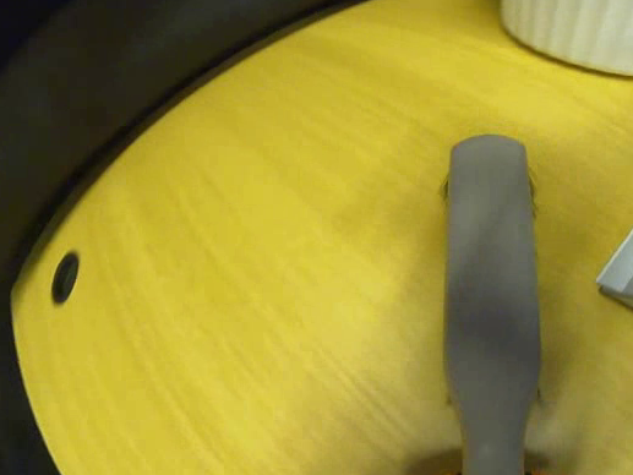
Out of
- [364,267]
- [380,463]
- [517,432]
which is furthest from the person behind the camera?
[364,267]

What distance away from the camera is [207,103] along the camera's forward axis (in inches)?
13.06

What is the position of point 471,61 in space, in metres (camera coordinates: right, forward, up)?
(0.096, 0.255, 0.156)

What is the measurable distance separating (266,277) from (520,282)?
0.136 m

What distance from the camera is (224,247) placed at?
23.3cm

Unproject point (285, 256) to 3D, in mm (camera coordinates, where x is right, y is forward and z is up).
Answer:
(-17, 213, -11)

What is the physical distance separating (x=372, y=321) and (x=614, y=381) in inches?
4.64

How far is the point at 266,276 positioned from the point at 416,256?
0.081 meters

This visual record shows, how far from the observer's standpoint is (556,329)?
14.5 centimetres

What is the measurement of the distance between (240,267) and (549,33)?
0.879 feet

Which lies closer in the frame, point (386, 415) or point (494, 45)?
point (386, 415)

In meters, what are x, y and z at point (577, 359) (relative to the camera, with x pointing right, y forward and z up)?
(0.112, 0.134, -0.059)

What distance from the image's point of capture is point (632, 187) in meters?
0.166

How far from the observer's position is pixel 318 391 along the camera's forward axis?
6.74 inches

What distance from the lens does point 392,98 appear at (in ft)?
0.828

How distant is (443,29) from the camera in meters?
0.290

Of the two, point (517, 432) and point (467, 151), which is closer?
point (517, 432)

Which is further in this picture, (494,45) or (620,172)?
(494,45)

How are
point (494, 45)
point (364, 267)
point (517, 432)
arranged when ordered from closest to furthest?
point (517, 432), point (364, 267), point (494, 45)

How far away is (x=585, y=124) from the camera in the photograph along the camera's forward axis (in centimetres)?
19.7

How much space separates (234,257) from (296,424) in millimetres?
108

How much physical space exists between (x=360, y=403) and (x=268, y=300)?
0.076 meters

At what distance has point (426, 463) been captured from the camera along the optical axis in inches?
5.38
